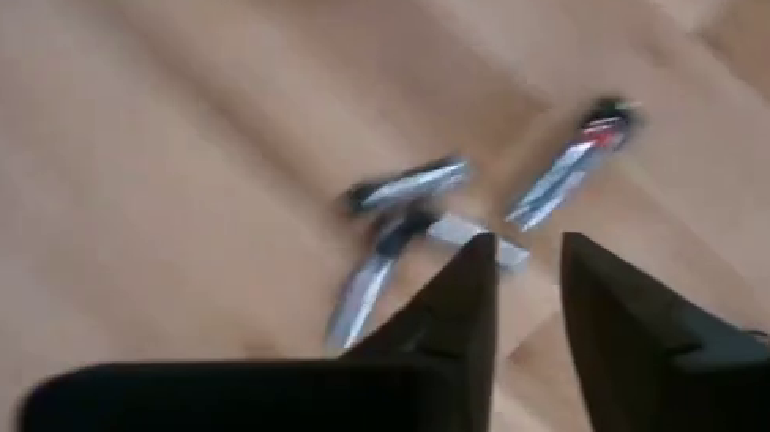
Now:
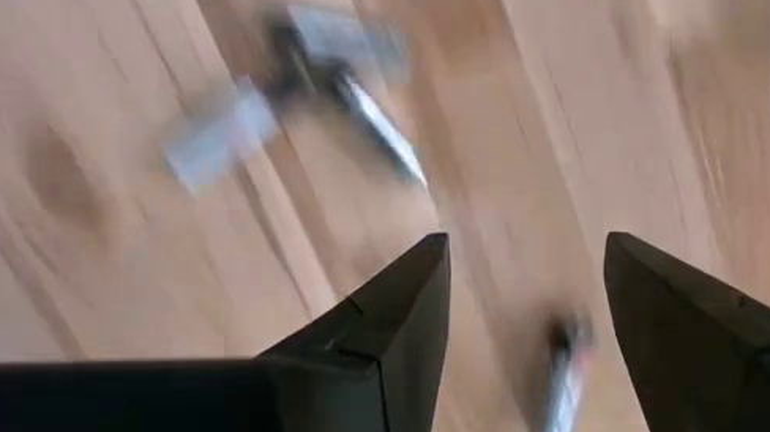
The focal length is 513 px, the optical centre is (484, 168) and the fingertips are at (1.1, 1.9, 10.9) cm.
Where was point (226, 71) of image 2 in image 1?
[349, 264]
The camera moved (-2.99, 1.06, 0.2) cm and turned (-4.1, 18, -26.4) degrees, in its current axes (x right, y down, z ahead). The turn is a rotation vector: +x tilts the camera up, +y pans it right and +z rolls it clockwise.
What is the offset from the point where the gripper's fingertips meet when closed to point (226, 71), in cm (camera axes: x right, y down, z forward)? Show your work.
Same point in image 1: (349, 264)
Lens distortion: small
Without the rotation = (349, 264) rotated by (4.1, -18, 26.4) degrees = (135, 119)
Disparity in x = 135 - 226 = -91 px
Pixels from centre = 135 - 484 = -349 px
Depth = (focal length * move right - pixels from centre * move ahead) / disparity = (513 * (-2.99) - (-349) * 0.2) / (-91) = (-1533.87 - (-69.8)) / (-91) = -1464.07 / (-91) = 16.1 cm
Right of the camera = (x - centre x) * depth / focal length = (226 - 484) * 16.1 / 513 = -8.1 cm
Down from the camera = (y - centre y) * depth / focal length = (71 - 168) * 16.1 / 513 = -3.0 cm
From the fingertips = (right, down, depth) - fingertips = (-8.1, -3.0, 16.1) - (1.1, 1.9, 10.9) = (-9.2, -4.9, 5.2) cm
If I closed now, would that point be between the fingertips? no
